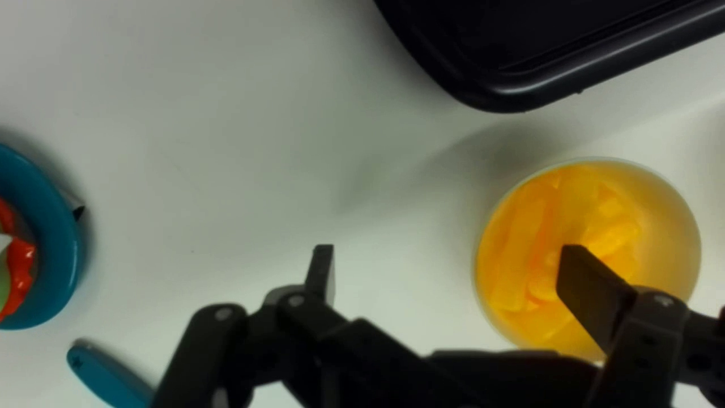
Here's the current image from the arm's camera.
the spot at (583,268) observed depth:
5.6 in
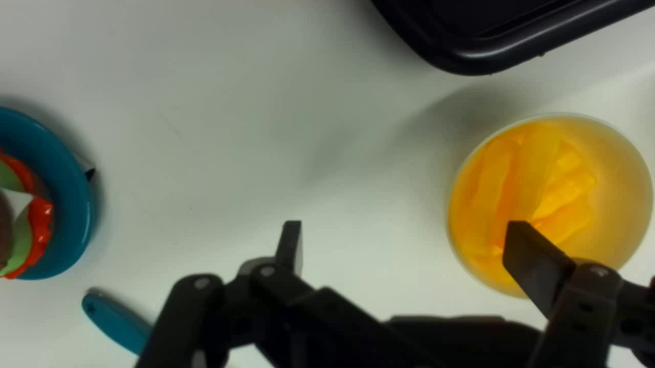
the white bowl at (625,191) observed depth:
6.6 in
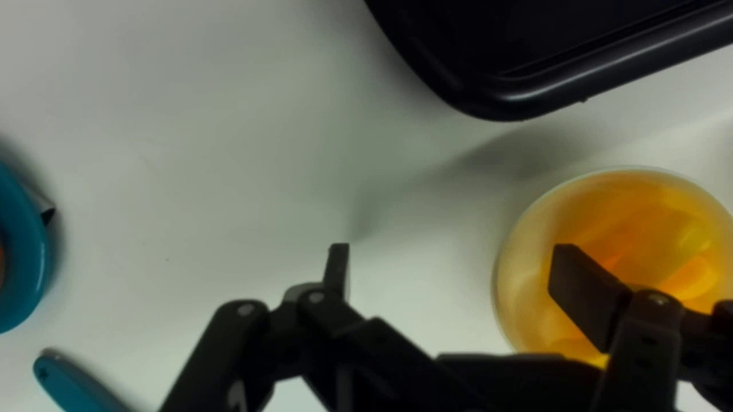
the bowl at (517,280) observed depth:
7.0 in
